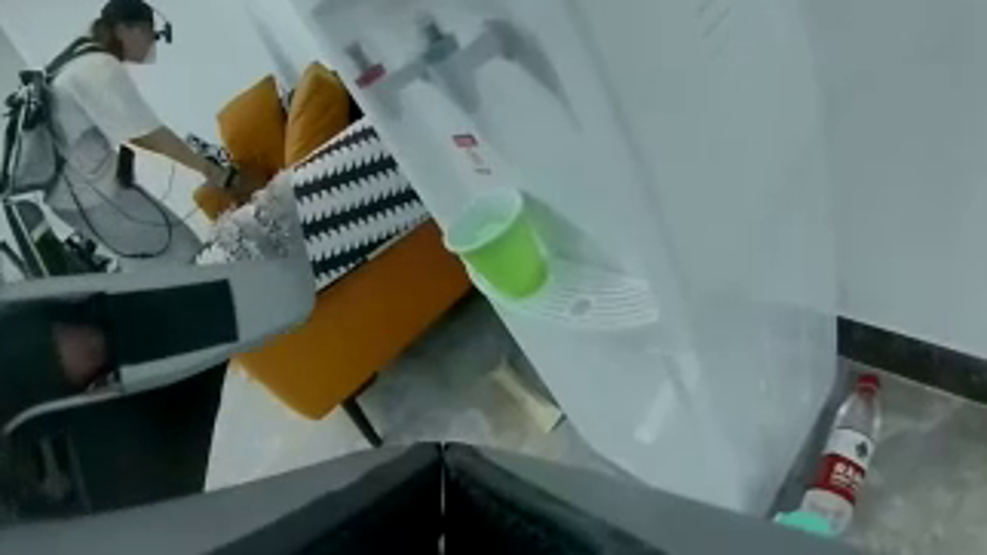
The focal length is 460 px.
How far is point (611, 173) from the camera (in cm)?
23.9
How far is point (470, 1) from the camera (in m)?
0.269
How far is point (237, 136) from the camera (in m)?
2.091
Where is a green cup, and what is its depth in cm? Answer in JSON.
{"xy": [498, 240], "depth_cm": 34.4}
